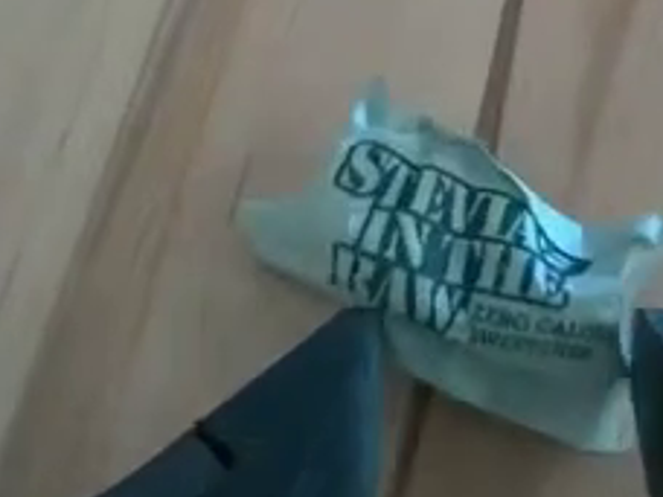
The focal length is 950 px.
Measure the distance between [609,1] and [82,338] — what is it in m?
0.08

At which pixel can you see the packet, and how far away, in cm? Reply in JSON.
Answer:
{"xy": [516, 364], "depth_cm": 10.5}

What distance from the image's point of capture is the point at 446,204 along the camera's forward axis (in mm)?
106

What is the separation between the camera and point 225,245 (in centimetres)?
11.7

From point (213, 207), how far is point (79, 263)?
0.02 meters

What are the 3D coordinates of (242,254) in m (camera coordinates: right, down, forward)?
(-0.010, 0.001, 0.117)

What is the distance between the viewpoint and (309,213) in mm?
110

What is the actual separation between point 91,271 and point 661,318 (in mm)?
66

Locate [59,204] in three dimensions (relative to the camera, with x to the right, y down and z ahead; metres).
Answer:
(-0.032, -0.005, 0.118)

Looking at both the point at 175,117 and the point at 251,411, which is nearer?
the point at 251,411

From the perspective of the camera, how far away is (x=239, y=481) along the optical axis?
6.9 cm

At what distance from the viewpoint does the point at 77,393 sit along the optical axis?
113 millimetres

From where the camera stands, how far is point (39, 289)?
11.6 cm

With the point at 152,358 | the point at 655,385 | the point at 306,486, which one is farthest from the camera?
the point at 152,358

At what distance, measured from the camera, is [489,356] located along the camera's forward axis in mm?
105

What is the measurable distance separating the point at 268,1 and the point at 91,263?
41mm

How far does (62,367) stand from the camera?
0.11 metres
